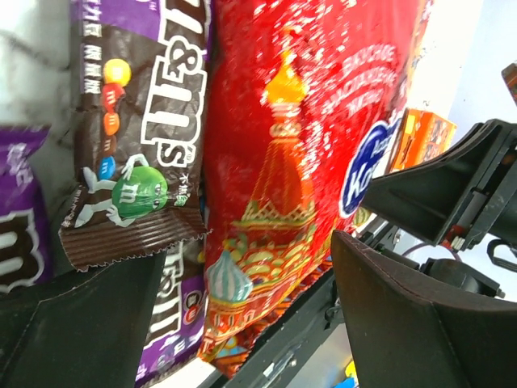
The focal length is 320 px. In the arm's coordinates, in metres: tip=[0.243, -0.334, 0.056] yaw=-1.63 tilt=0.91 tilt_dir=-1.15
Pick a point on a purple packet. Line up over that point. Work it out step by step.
Purple packet: at (26, 262)
Going straight down, the gripper lands at: (247, 237)
Error right in the image ≈ -0.078 m
Error up in the image ≈ 0.020 m (measured in the arm's xy plane; from this camera angle, the point appears below the landing spot)
Image right, in the arm's axes = (cos(yaw), sin(yaw)) = (cos(-1.63), sin(-1.63)) = (-0.059, -0.998)
Image up, in the arm's axes = (-sin(yaw), cos(yaw)) = (0.998, -0.059)
Move = error right × image right + error up × image up = -0.078 × (-0.059, -0.998) + 0.020 × (0.998, -0.059) = (0.025, 0.077) m
Goal = tip + move = (0.243, -0.334) + (0.025, 0.077) = (0.268, -0.257) m
Length of the move = √(0.025² + 0.077²) = 0.081 m
Lined up already (within 0.02 m)? 0.081 ≥ 0.02, so no
